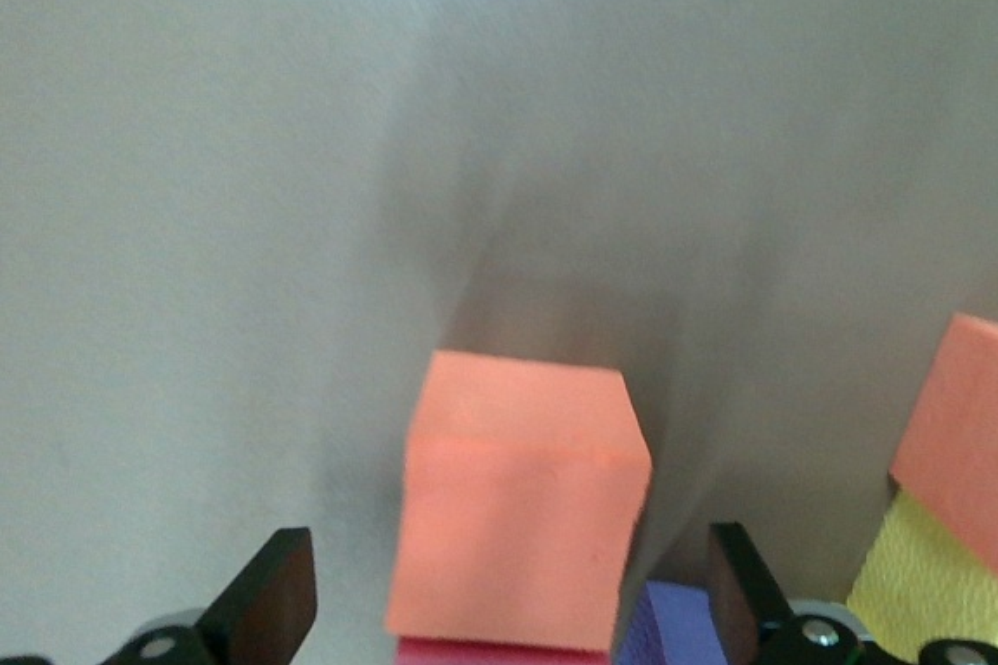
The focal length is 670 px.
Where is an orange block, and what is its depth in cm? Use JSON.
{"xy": [525, 458], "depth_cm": 15.9}
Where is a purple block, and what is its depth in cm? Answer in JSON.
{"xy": [671, 657], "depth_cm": 21.7}
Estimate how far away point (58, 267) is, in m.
0.200
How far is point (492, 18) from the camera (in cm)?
19.0
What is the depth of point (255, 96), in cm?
19.0
